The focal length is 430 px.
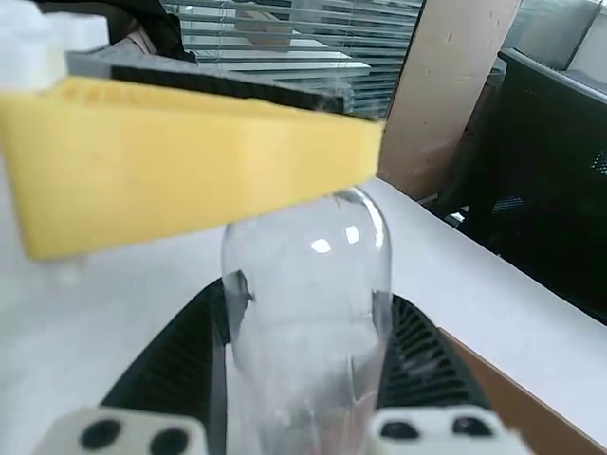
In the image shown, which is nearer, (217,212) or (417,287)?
(217,212)

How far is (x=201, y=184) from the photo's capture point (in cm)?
6.4

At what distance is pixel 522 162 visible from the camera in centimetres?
63.5

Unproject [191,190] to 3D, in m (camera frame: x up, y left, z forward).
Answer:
(0.006, 0.018, 0.063)

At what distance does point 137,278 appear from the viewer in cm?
37.2

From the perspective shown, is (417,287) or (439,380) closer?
(439,380)

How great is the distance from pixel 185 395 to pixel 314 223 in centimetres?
4.7

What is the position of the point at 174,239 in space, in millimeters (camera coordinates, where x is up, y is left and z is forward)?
(-11, 135, 424)

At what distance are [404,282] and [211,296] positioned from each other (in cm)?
36.0

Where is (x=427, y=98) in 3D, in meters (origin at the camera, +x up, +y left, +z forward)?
(0.429, -0.382, 1.417)

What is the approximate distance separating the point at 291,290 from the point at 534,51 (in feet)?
7.03

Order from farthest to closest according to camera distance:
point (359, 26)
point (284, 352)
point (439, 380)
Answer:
point (359, 26)
point (284, 352)
point (439, 380)

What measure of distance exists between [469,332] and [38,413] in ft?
1.17

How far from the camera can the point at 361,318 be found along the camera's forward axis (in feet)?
0.37

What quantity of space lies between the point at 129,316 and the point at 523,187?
0.57 m

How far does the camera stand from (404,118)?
55.38 inches

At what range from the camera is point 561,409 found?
0.37 meters

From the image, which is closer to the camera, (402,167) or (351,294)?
(351,294)

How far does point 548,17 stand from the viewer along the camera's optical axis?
175.8 centimetres

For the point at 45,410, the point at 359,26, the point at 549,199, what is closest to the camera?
the point at 45,410

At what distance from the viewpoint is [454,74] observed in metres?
1.44

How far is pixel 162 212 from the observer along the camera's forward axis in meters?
0.06

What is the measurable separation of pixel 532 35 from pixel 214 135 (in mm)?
2074
